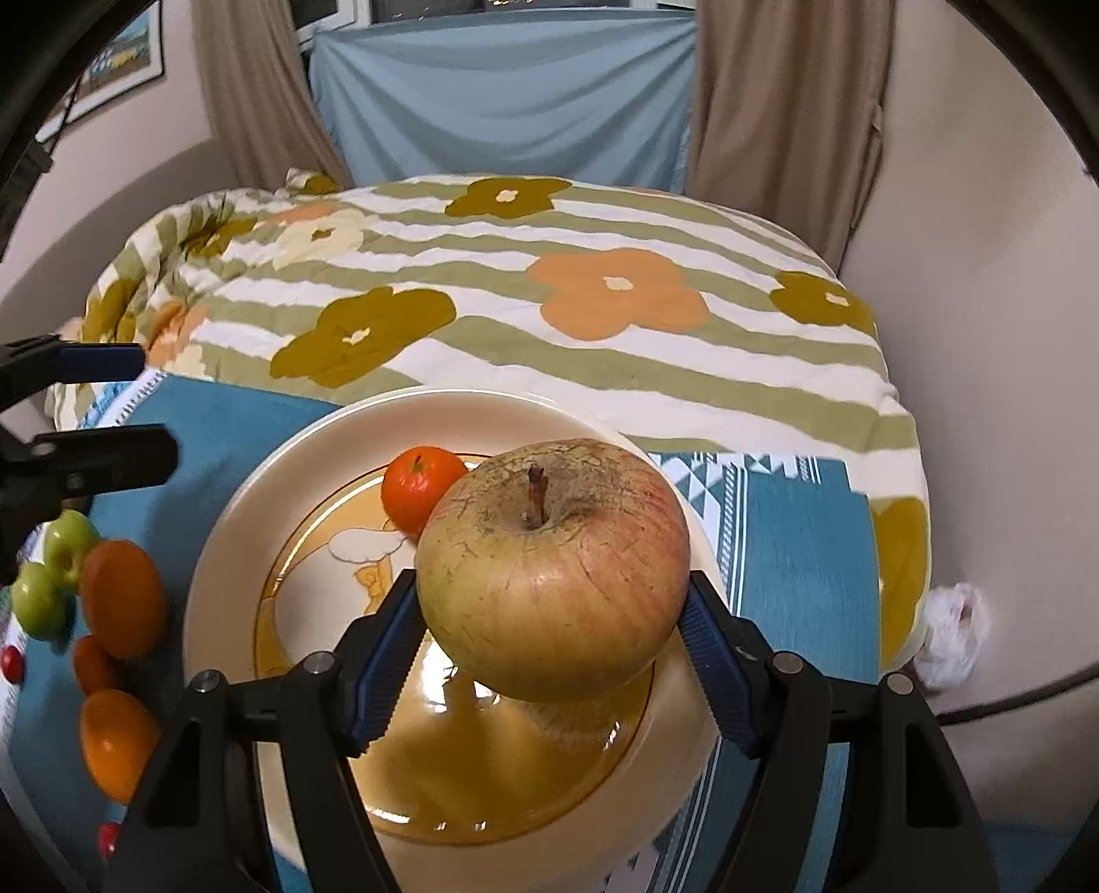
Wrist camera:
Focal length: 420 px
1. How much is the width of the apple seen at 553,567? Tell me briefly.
6.3 centimetres wide.
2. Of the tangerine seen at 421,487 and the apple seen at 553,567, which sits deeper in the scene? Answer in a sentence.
The tangerine is deeper.
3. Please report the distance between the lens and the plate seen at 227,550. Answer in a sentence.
I'd say 13.5 centimetres.
